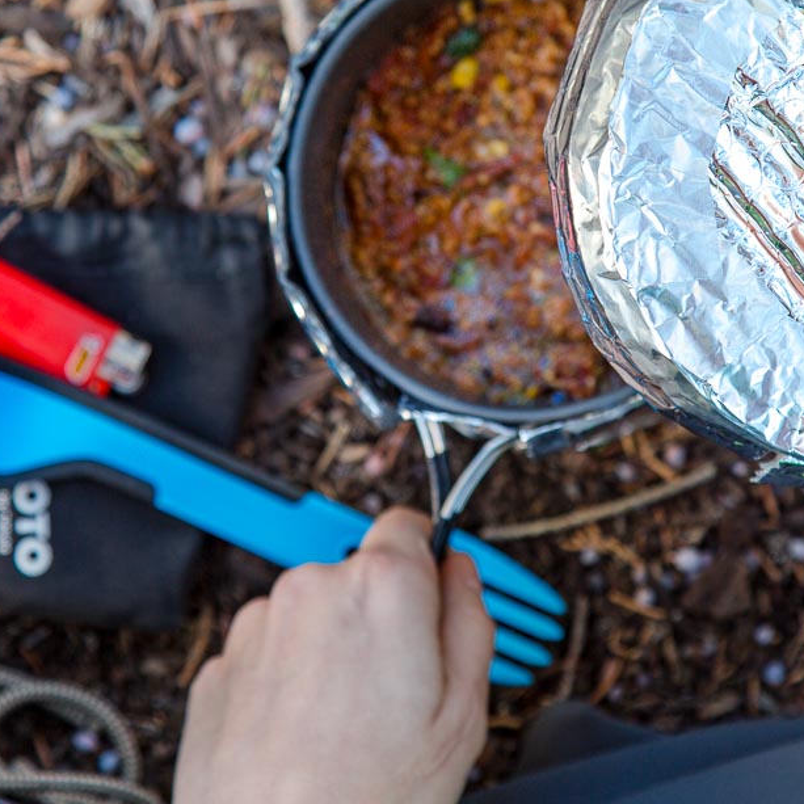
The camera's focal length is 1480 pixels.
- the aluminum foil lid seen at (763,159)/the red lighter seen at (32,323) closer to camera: the aluminum foil lid
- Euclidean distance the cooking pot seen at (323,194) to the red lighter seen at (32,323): 10 cm
